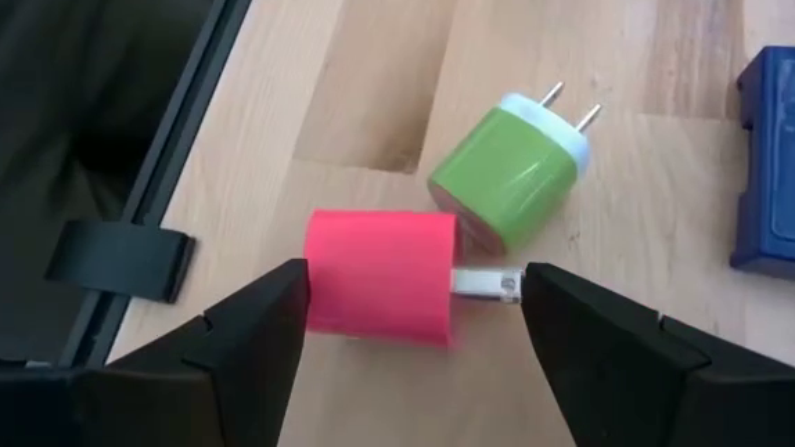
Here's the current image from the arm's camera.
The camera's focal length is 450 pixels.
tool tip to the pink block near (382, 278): 0.8 cm
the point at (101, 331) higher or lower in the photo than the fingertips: Lower
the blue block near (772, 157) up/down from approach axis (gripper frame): Up: 2.7 cm
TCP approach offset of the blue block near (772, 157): 1.0 cm
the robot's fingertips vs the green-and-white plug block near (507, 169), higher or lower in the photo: Lower
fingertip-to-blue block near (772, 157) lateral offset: Right: 8.8 cm
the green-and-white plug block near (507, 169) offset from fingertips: Right: 2.3 cm, up: 2.4 cm and forward: 1.0 cm
